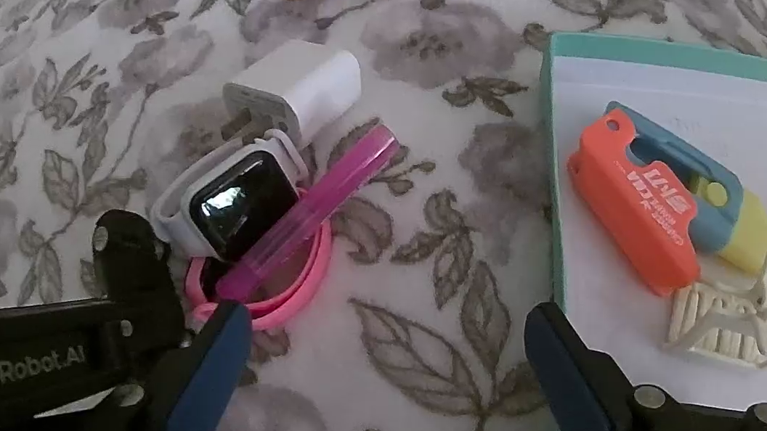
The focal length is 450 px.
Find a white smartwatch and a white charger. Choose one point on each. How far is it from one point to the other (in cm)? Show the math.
White smartwatch: at (229, 199), depth ≈ 14.7 cm
White charger: at (301, 88), depth ≈ 16.3 cm
Difference in the image plane ≈ 4.7 cm
Depth difference = 16.3 − 14.7 = 1.6 cm
Total distance = √(difference in the image plane² + depth difference²) = √(4.7² + 1.6²) = 5.0 cm
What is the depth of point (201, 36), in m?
0.235
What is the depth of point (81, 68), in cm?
24.3
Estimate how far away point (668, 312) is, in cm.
13.9
